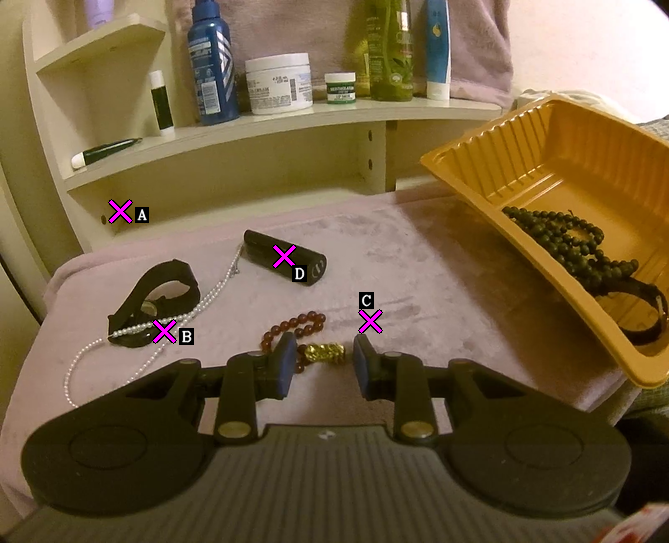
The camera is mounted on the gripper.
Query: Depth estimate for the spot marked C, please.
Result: Its depth is about 180 mm.
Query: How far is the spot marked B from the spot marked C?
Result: 130 mm
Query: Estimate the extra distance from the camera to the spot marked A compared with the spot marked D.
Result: It's 111 mm farther away.
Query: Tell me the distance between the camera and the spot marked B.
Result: Roughly 182 mm from the viewpoint.
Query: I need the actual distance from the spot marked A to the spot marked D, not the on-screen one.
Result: Around 260 mm.
